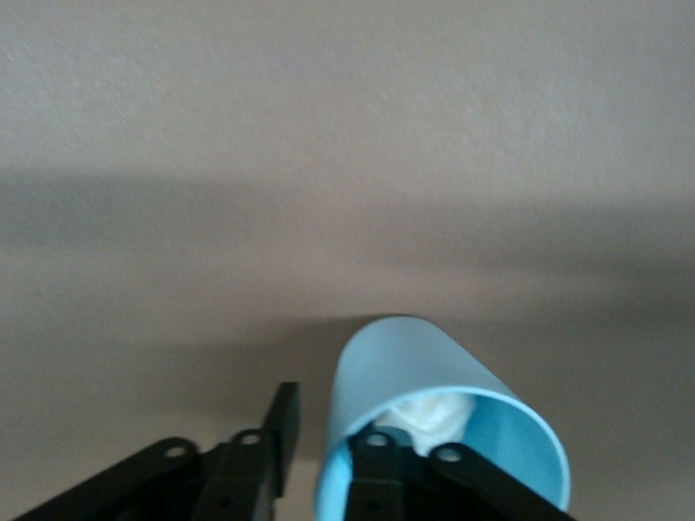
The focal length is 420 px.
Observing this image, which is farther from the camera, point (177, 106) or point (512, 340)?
point (512, 340)

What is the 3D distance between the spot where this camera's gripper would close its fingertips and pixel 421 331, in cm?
5.4

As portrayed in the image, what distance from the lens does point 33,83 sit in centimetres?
16.1

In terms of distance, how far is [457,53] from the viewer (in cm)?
16.6

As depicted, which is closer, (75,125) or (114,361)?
(75,125)

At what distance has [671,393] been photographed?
0.209 metres

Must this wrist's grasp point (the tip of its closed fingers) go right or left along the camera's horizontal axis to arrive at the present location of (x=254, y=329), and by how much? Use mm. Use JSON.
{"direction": "left", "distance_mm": 33}

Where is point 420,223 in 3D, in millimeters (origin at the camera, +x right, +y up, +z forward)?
(30, 18, 181)

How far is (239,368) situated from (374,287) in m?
0.073

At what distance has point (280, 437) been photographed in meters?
0.127

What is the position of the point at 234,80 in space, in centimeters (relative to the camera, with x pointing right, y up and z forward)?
(-4.6, 7.2, 16.4)

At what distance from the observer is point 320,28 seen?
161mm

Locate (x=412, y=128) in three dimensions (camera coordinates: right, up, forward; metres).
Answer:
(0.025, 0.056, 0.172)

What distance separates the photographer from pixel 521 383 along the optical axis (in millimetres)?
204

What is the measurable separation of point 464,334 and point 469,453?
89mm

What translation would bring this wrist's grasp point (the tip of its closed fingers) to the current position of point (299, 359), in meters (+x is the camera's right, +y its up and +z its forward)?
(-0.014, 0.019, 0.030)

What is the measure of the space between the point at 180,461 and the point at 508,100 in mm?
172

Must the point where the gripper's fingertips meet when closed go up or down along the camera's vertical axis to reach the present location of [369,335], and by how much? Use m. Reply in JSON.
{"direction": "up", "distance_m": 0.032}

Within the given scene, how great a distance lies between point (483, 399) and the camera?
0.570 feet

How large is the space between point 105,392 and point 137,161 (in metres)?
0.108

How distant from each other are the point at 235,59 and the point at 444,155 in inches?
3.61

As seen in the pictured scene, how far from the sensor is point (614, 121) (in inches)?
6.89

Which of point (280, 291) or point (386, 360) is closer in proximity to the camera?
point (386, 360)

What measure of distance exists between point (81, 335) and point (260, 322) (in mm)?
80

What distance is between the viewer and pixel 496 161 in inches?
6.96
